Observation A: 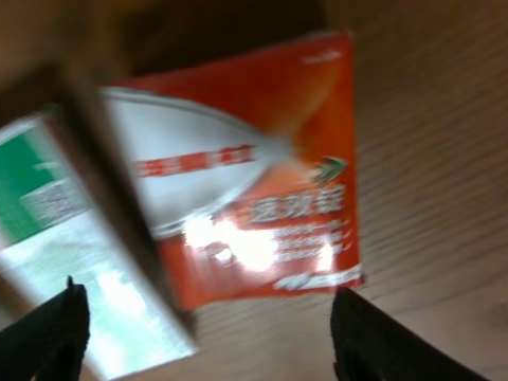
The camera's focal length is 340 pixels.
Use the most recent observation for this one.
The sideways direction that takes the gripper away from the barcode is right.
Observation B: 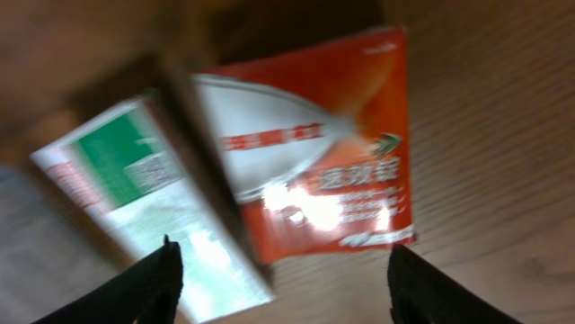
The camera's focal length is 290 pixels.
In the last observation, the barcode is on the left.
